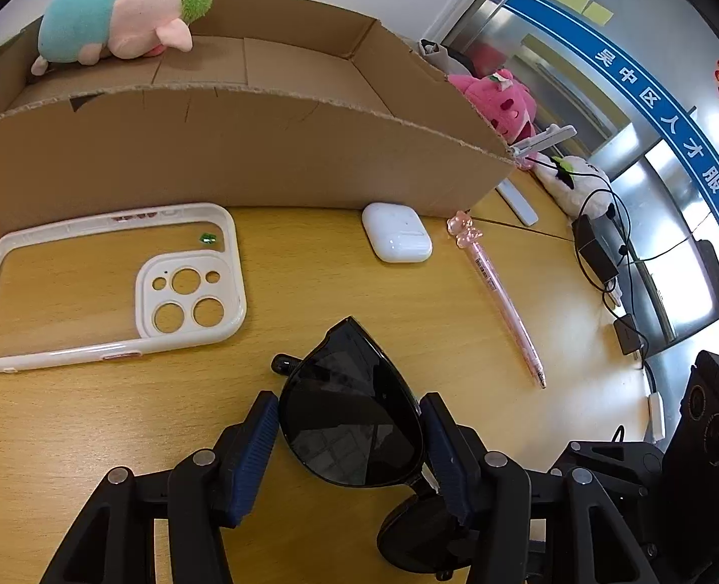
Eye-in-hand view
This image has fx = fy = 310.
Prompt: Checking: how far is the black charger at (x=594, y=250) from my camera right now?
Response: 17.8 inches.

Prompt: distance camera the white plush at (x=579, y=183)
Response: 18.5 inches.

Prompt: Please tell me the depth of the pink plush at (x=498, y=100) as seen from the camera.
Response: 16.6 inches.

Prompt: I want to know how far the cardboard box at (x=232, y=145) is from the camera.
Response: 4.6 inches.

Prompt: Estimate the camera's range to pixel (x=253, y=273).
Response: 6.1 inches.

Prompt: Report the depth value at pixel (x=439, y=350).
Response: 7.5 inches.

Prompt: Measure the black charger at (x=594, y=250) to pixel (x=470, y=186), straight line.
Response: 16.9 inches.

